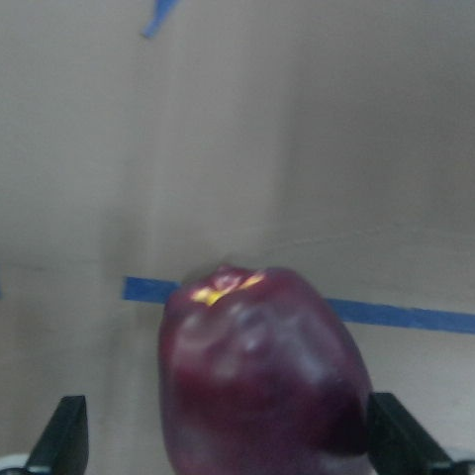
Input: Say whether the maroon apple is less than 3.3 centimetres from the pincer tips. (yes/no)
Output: Yes
